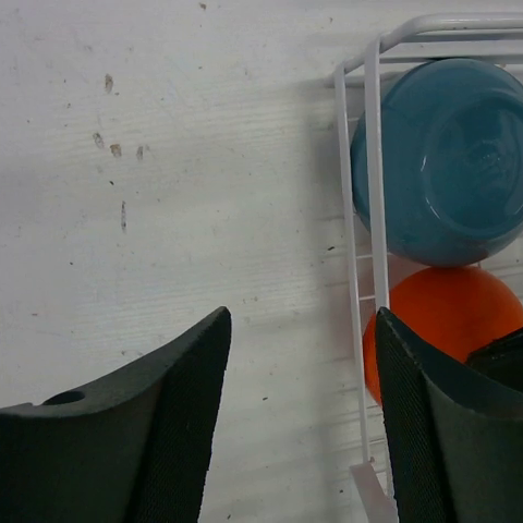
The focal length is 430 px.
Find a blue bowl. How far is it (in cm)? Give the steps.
Pixel: (465, 136)
Edges: (461, 59), (471, 263)
Size in pixels = √((471 − 461)² + (263 − 59)²) = 204 px
Real size ≈ 10.5 cm
Distance from the camera = focal length × real size / size in pixels = 430 × 10.5 / 204 = 22.1 cm
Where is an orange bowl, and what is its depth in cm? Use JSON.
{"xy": [459, 309], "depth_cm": 23.7}
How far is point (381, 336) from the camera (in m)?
0.133
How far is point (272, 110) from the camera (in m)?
0.269
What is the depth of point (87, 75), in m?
0.244
